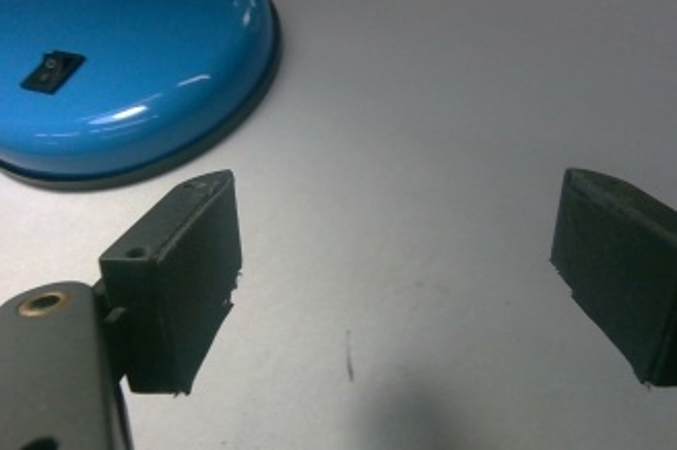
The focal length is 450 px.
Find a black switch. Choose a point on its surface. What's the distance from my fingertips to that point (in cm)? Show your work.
Where the fingertips would meet: at (400, 228), depth: about 11.2 cm
Black switch: at (52, 71), depth: about 17.4 cm
Forward = object depth - fingertip depth = 17.4 - 11.2 = 6.2 cm
Right of the fingertips: about -13.1 cm
Down from the fingertips: about -5.8 cm
Straight-line distance = sqrt(forward^2 + right^2 + down^2) = sqrt(6.2^2 + (-13.1)^2 + (-5.8)^2) = 15.6 cm
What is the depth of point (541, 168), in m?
0.164
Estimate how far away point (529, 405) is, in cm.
12.3
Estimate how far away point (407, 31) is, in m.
0.209
